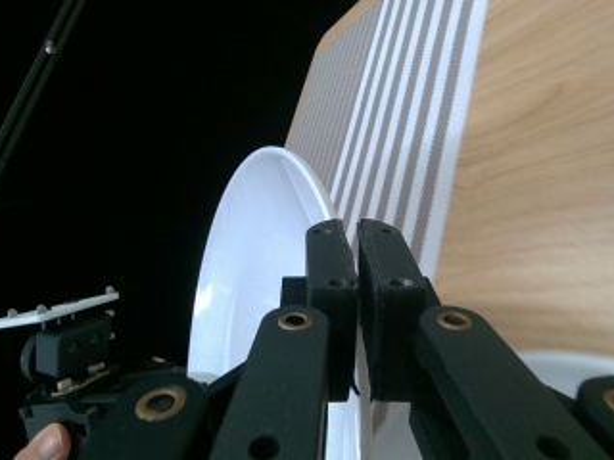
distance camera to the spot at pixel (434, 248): 0.243 m.
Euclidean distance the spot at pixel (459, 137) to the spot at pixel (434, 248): 0.073 m.
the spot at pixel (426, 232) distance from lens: 0.253 m.
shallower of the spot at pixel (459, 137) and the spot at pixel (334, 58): The spot at pixel (459, 137).
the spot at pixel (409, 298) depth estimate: 0.075 m.
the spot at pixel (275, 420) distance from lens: 0.050 m.
